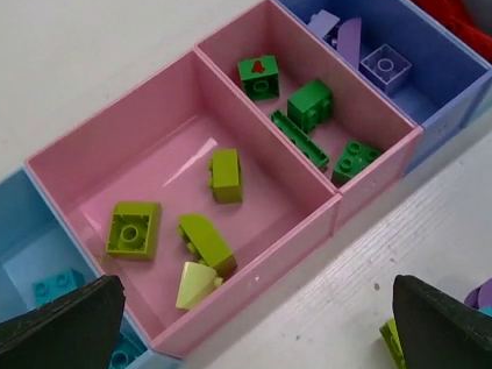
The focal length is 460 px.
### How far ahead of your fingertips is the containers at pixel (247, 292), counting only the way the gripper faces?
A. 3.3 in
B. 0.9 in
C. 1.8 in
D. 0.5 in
A.

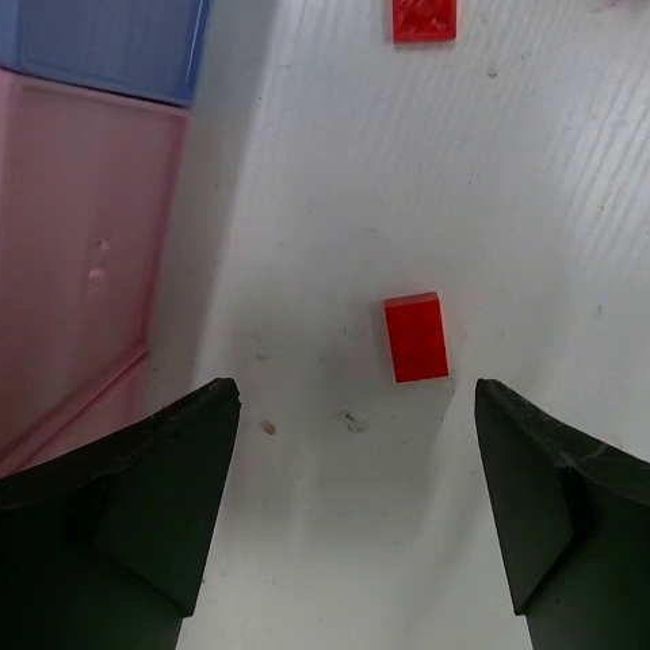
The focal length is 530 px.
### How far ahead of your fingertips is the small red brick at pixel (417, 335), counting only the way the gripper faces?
0.6 in.

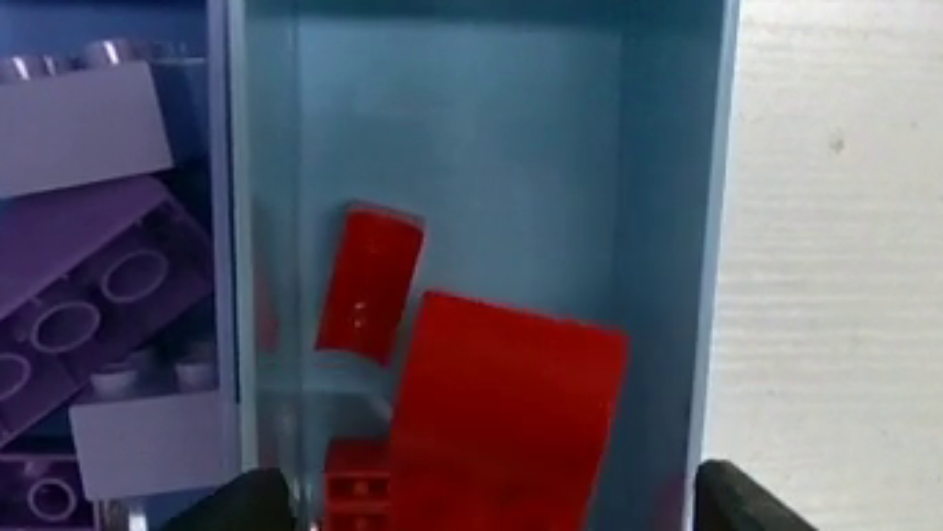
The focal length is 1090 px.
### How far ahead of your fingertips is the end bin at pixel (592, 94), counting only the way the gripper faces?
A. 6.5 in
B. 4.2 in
B.

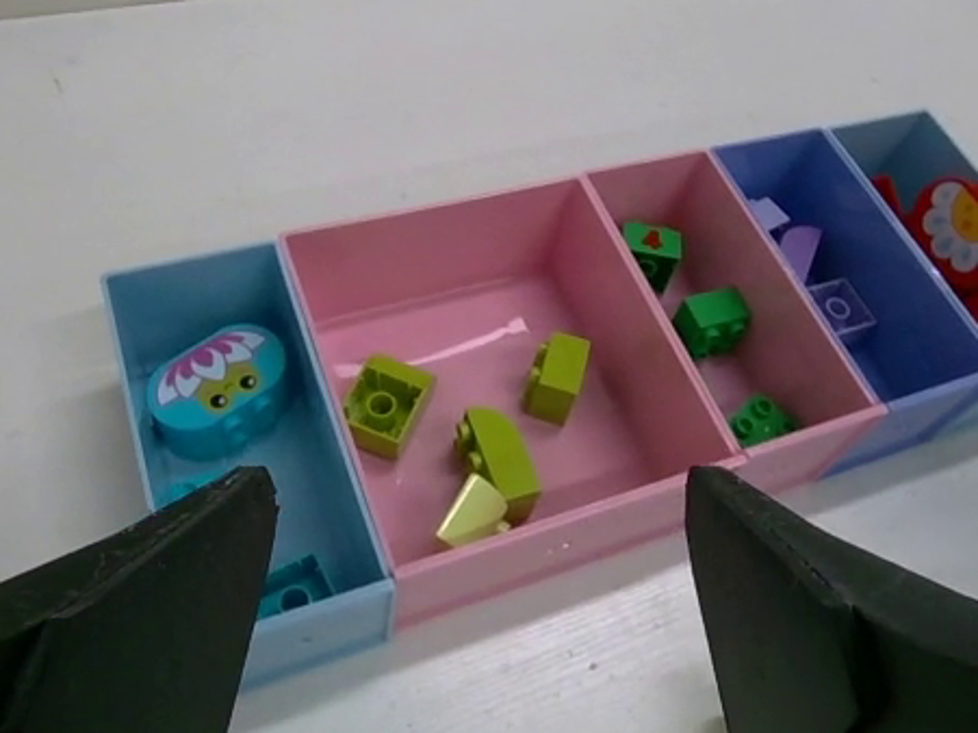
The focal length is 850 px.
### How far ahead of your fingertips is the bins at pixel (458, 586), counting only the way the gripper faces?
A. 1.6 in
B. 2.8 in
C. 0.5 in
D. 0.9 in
B.

